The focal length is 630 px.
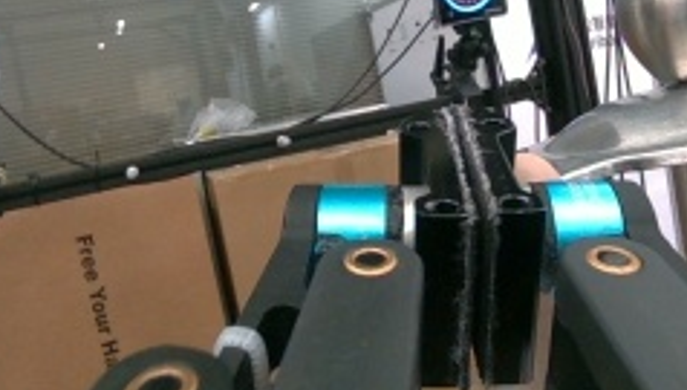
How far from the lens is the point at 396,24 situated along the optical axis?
269.0cm

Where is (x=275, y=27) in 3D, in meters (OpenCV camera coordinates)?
(-0.295, -0.737, 2.725)

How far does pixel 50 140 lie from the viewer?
8.060ft

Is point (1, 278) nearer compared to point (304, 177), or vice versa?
point (1, 278)

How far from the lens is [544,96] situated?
1.252 m

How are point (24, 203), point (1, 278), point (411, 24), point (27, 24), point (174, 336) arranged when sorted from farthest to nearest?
point (411, 24)
point (27, 24)
point (174, 336)
point (1, 278)
point (24, 203)

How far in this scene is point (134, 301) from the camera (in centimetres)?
173.1

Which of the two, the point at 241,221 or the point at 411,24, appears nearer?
the point at 241,221

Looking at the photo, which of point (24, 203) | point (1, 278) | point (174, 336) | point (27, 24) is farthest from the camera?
point (27, 24)

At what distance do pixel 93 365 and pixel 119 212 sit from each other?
1.306ft

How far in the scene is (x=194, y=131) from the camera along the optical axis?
209.7cm

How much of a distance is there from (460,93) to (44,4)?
6.212 ft

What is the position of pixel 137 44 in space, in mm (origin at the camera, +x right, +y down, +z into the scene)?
(-825, -606, 2531)

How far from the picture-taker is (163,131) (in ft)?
8.463

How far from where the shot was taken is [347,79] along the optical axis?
9.422ft

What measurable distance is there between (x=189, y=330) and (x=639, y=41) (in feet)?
5.797

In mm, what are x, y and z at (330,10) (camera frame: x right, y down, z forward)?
(-57, -842, 2802)

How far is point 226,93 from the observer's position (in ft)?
8.811

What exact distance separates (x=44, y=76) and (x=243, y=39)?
2.566ft

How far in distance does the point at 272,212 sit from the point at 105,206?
17.52 inches

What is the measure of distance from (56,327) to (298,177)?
73.3 centimetres

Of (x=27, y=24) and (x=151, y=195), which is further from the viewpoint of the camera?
(x=27, y=24)

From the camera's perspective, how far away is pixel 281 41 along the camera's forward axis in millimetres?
2743
